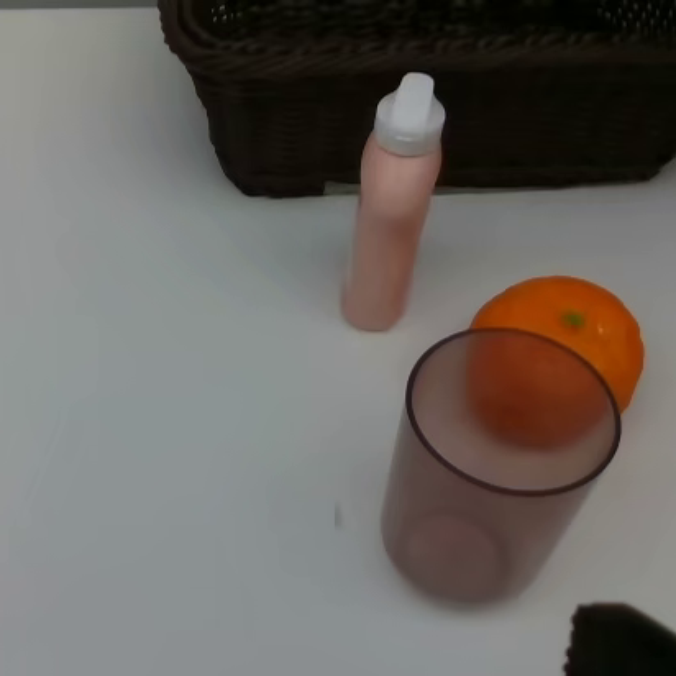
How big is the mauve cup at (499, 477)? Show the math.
Actual size ≈ 10.5 cm
Edge pixels: (475, 602), (529, 333)
Size in the image = √((529 - 475)² + (602 - 333)²) = 274 px
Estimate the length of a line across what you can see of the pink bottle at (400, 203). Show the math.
Actual size ≈ 2.9 cm
Edge pixels: (361, 197), (427, 208)
Size in the image = √((427 - 361)² + (208 - 197)²) = 67 px
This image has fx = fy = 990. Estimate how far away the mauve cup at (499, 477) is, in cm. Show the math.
Depth = focal length · actual size / size in the image = 990 · 10.5 / 274 = 37.9 cm
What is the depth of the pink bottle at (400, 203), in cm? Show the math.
Depth = focal length · actual size / size in the image = 990 · 2.9 / 67 = 42.9 cm
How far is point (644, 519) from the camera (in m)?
0.43
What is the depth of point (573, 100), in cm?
48.2
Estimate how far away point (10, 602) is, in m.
0.40
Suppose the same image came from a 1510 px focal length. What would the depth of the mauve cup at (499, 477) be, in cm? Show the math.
Depth = focal length · actual size / size in the image = 1510 · 10.5 / 274 = 57.9 cm
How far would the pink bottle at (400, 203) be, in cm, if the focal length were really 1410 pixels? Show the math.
Depth = focal length · actual size / size in the image = 1410 · 2.9 / 67 = 61.0 cm
